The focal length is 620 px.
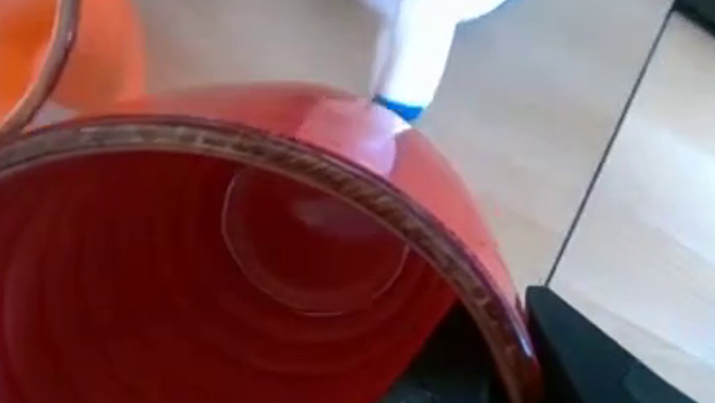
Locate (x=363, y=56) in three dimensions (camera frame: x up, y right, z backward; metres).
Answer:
(0.055, 0.003, -0.240)

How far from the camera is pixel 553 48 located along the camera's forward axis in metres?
0.24

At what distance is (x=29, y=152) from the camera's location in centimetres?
7.7

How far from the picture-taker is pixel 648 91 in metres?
0.29

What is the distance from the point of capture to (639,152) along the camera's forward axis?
11.59 inches

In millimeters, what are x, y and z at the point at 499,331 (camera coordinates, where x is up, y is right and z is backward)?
(-16, 17, -73)

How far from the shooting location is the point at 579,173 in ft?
0.81

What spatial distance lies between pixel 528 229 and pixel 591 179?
0.03m

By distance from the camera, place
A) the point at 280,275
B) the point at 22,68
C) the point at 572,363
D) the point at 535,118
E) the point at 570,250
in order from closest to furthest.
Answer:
1. the point at 572,363
2. the point at 280,275
3. the point at 22,68
4. the point at 535,118
5. the point at 570,250

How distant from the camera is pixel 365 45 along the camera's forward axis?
0.788 feet

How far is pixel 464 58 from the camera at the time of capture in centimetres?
24.2

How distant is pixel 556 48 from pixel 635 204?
0.10 metres

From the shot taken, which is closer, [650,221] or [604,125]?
[604,125]

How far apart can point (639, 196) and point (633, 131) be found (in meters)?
0.03

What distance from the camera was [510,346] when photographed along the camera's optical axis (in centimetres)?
7.4

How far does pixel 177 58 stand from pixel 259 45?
0.03 metres

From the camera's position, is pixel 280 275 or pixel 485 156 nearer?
pixel 280 275

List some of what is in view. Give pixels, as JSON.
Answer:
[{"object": "red wall", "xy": [347, 350]}]
